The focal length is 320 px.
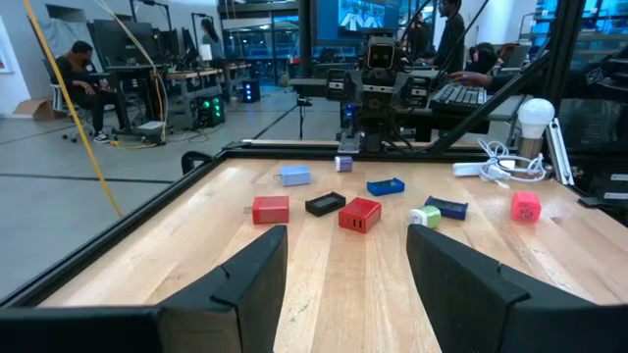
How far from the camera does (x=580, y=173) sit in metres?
0.704

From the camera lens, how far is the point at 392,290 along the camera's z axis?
35.0cm

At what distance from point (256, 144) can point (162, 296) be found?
55.8cm

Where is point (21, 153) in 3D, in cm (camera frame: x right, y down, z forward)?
(-362.1, -32.3, 386.1)

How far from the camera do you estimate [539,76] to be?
25.91 inches

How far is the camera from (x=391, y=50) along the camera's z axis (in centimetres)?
55.8

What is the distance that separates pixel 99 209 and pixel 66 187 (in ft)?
2.400

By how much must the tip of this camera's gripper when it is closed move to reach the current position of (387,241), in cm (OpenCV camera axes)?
(8.7, 6.7, 33.0)

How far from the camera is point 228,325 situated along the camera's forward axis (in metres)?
0.056

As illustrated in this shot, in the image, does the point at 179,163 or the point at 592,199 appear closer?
the point at 592,199

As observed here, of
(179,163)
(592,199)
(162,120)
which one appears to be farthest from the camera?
(162,120)

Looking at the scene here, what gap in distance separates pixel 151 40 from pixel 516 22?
5.153m

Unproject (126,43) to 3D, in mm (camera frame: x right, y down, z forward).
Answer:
(-2359, -1689, 3904)

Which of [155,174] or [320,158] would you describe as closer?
[320,158]

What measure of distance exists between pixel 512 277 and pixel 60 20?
579.1 centimetres

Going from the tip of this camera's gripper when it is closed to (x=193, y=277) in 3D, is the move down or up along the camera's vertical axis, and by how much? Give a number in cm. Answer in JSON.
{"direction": "down", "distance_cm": 9.8}

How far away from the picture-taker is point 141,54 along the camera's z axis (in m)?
4.058

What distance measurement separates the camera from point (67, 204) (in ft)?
8.319

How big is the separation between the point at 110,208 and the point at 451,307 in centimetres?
288.0

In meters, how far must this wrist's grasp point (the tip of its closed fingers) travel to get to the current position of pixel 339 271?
0.289

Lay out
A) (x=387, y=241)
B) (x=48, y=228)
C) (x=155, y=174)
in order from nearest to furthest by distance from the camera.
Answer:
1. (x=387, y=241)
2. (x=48, y=228)
3. (x=155, y=174)

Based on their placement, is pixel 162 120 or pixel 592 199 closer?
pixel 592 199

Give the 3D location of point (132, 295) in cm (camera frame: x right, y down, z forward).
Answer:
(-20.5, 13.0, 35.3)

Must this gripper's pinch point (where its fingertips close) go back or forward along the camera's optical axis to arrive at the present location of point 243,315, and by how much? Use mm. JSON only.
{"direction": "back", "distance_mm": 46}

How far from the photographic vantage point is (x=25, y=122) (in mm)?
5260

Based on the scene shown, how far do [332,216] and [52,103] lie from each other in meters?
6.394

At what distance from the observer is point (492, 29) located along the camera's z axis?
4.716 metres
